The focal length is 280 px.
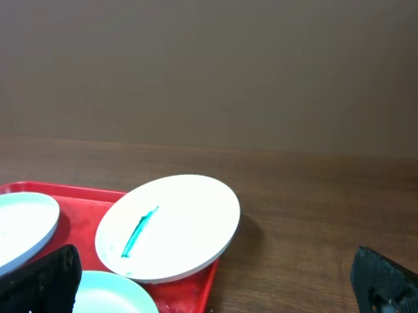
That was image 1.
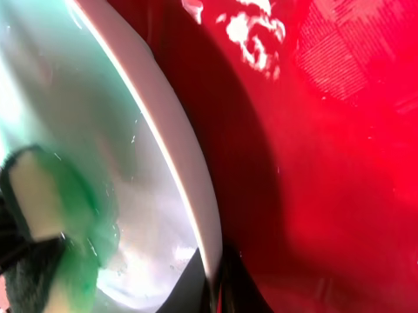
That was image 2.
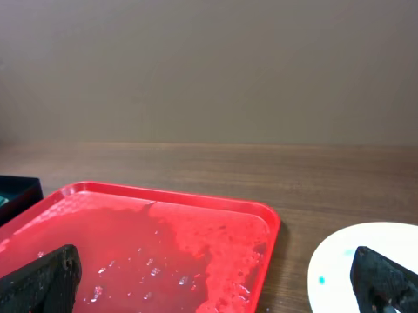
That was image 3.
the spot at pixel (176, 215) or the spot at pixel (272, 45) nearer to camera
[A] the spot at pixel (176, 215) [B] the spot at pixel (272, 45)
A

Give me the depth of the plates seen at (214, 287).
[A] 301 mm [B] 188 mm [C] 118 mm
A

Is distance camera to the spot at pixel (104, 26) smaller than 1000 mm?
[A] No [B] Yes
B

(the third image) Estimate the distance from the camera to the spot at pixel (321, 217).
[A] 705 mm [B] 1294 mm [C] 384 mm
C

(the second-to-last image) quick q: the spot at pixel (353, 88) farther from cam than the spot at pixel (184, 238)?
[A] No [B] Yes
A

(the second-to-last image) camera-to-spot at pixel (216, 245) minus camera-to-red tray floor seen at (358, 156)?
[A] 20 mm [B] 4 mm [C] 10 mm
A

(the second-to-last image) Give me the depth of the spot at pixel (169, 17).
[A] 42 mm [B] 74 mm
B

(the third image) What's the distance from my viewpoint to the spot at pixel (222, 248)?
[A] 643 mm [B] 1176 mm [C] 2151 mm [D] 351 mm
D

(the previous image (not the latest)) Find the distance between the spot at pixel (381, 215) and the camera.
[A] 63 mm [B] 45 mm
A

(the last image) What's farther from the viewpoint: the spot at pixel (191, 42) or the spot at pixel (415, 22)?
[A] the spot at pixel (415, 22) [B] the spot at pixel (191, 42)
B

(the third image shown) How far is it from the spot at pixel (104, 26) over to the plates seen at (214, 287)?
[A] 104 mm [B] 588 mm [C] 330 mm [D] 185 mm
B

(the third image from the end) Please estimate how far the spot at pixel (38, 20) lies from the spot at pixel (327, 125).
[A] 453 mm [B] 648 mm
B

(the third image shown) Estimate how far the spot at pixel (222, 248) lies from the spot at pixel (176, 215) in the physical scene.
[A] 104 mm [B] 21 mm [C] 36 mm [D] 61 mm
A

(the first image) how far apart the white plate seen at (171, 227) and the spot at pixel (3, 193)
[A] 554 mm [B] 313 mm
B

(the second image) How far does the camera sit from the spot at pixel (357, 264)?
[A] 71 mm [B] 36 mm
A

